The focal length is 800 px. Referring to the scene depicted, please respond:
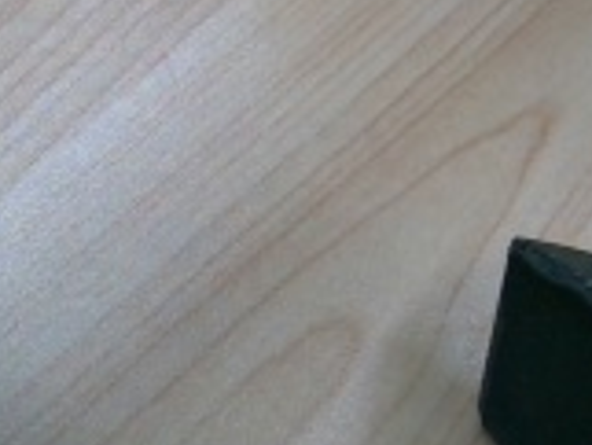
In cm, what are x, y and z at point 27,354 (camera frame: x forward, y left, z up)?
(10.6, 3.7, -1.8)

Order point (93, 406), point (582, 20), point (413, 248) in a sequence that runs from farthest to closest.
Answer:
1. point (582, 20)
2. point (413, 248)
3. point (93, 406)

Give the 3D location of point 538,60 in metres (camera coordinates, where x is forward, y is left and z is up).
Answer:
(0.146, -0.038, 0.026)

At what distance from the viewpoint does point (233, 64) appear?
0.445 ft

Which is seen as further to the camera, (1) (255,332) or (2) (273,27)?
(2) (273,27)

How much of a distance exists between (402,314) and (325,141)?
0.100ft

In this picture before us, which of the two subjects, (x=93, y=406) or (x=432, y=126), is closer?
(x=93, y=406)

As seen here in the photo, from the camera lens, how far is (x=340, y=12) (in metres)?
0.144

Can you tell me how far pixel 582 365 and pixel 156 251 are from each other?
5.8cm

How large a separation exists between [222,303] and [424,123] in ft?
0.150

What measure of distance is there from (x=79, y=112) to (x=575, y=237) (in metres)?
0.078

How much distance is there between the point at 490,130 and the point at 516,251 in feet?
0.143

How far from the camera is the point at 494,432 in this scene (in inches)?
4.47

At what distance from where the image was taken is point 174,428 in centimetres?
10.5

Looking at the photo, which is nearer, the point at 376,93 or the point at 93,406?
the point at 93,406

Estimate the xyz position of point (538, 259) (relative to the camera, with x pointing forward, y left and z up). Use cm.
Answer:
(9.6, -2.6, -0.4)

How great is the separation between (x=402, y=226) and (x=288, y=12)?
43mm

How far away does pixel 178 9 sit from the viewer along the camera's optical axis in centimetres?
13.9

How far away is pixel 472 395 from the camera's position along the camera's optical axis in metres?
0.117

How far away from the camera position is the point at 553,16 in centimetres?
15.2

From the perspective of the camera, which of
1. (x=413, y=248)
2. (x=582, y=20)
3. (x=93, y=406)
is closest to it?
(x=93, y=406)

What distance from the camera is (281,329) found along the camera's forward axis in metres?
0.114

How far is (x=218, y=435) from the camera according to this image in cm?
10.6
